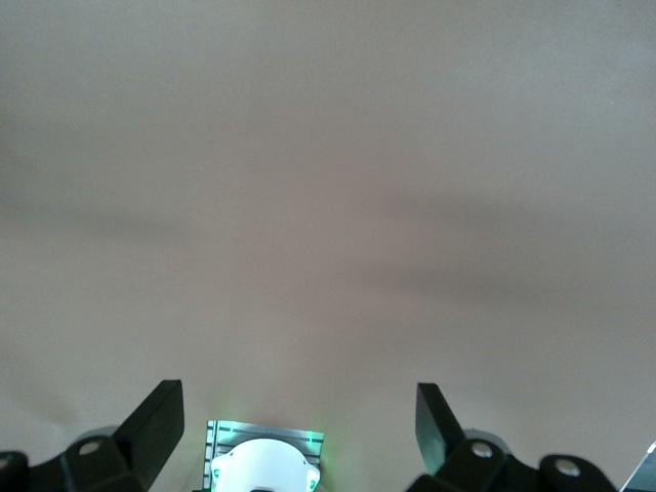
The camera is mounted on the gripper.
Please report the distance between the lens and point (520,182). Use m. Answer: 0.494 m
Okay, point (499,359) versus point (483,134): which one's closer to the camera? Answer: point (483,134)
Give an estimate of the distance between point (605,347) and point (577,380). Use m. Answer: 0.067 m
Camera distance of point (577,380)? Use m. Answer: 0.615 m
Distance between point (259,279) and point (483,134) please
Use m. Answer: 0.337 m
